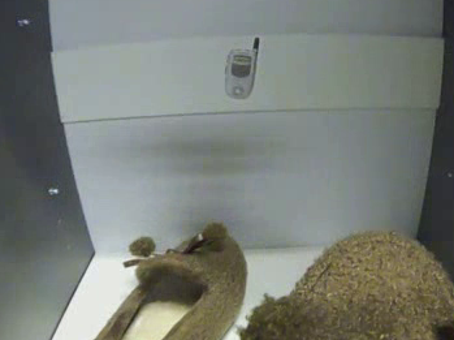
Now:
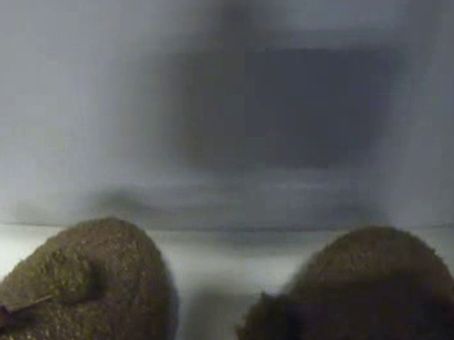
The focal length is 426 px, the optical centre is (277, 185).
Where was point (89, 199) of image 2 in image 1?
[195, 227]
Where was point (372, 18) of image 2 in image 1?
[328, 137]
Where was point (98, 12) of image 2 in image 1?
[219, 135]
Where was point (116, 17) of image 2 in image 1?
[227, 137]
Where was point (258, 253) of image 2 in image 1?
[284, 250]
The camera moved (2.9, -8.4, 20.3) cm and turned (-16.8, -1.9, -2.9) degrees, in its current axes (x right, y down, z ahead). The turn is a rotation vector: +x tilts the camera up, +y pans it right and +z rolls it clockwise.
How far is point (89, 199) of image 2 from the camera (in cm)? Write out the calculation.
Same point in image 1: (195, 227)
Lens distortion: too large to triangulate
Depth by eye ≈ 19.9 cm
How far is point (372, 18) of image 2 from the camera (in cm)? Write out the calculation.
Same point in image 1: (328, 137)
Lens distortion: too large to triangulate
Depth by eye ≈ 13.0 cm
